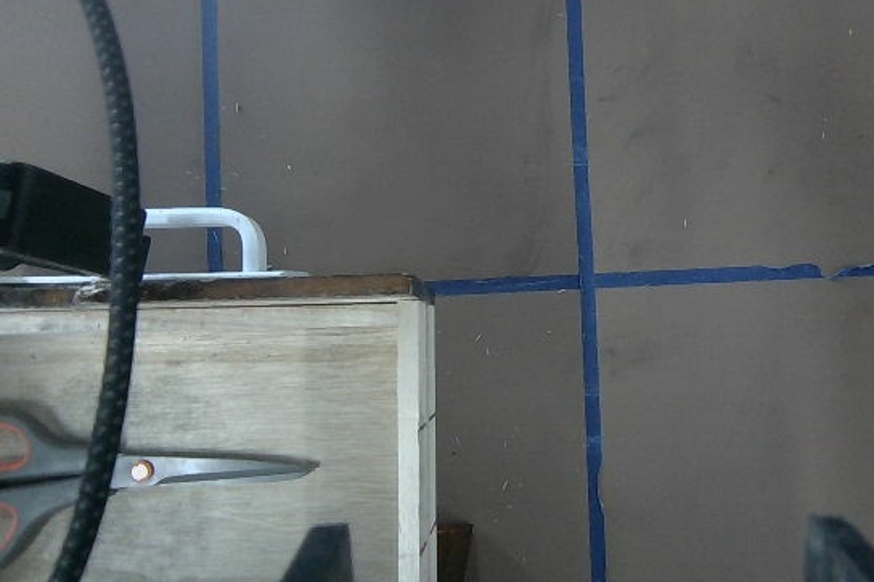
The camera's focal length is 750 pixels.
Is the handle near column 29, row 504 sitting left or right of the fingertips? Left.
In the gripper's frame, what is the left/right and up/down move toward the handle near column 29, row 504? Left by 24.7 centimetres, down by 7.5 centimetres.
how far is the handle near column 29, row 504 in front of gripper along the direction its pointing Around 18.6 centimetres.
